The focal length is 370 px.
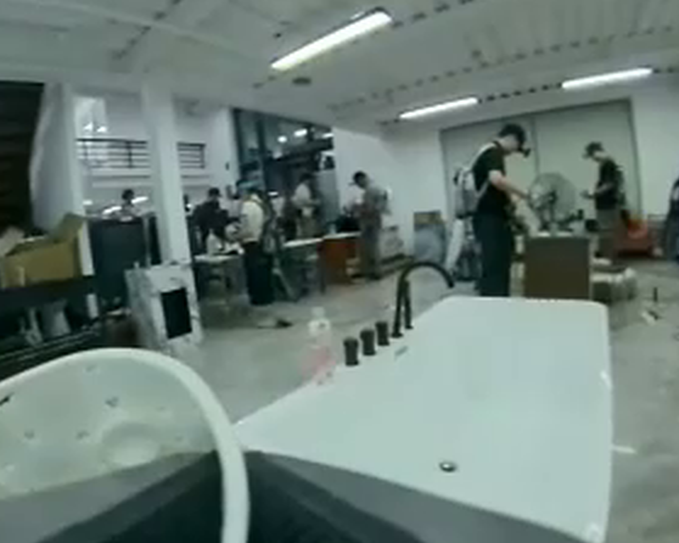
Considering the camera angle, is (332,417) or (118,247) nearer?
(332,417)

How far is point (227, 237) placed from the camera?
159.83 inches

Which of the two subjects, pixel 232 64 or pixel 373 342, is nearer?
pixel 373 342

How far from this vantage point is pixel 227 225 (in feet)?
13.708

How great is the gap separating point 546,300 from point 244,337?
2546mm

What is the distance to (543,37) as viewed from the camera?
12.775ft

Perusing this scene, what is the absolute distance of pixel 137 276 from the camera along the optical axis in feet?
9.268

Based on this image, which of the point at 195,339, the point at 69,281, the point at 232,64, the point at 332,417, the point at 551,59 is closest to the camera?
the point at 332,417

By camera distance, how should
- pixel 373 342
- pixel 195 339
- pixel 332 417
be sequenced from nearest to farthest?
pixel 332 417 < pixel 373 342 < pixel 195 339

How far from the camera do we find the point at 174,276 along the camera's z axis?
2.912 meters

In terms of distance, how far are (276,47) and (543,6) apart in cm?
275.1

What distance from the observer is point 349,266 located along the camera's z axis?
5645mm

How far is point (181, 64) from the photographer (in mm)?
3283

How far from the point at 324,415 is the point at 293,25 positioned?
345.2 centimetres

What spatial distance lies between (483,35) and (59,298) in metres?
4.938

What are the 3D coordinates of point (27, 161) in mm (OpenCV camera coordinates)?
(-3388, -1271, 3022)

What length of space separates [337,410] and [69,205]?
10.497 ft

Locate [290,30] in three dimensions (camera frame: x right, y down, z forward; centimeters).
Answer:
(-36.9, -231.7, 314.1)

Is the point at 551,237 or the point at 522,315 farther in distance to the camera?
the point at 551,237

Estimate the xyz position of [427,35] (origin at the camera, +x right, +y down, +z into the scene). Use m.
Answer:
(1.047, -2.520, 3.655)

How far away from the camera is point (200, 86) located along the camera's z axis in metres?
3.648

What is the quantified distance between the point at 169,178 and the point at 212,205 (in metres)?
0.934

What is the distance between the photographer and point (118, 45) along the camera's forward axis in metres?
2.591
